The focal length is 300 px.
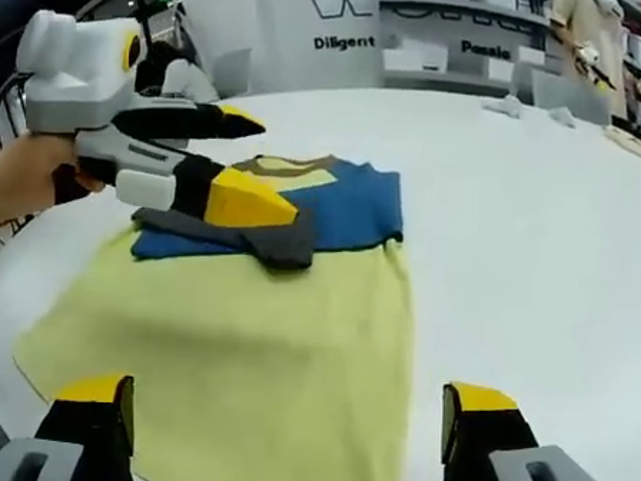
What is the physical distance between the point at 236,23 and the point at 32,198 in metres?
2.581

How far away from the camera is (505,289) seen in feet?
0.730

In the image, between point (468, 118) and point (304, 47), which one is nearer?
point (468, 118)

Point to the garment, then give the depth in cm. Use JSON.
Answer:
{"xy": [266, 315], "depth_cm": 22.4}

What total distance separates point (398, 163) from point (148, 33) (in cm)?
390.6

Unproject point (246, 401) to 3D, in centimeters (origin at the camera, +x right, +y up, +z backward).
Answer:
(-4.4, -10.2, -16.7)

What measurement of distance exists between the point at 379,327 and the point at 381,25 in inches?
80.76

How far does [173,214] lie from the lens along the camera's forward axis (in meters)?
0.346

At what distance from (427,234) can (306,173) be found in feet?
0.635

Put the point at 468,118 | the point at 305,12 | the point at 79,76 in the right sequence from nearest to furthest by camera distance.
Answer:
the point at 79,76 → the point at 468,118 → the point at 305,12

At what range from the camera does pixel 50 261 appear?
1.004 feet

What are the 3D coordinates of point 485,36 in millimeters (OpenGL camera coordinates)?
(1484, 1726, -1872)

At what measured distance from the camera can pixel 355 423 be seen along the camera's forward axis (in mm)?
154

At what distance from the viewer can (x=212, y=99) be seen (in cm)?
195.1

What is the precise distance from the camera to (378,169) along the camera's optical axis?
415 millimetres

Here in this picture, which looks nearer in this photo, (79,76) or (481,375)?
(79,76)

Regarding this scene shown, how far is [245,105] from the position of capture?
915mm

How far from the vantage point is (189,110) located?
18.5 centimetres

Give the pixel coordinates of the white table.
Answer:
[554,258]
